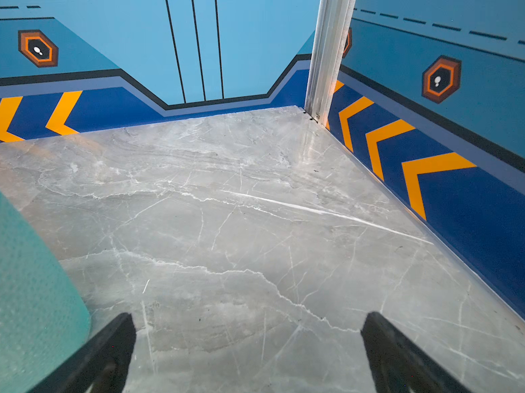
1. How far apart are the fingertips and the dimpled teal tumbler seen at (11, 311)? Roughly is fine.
Roughly 0.11 m.
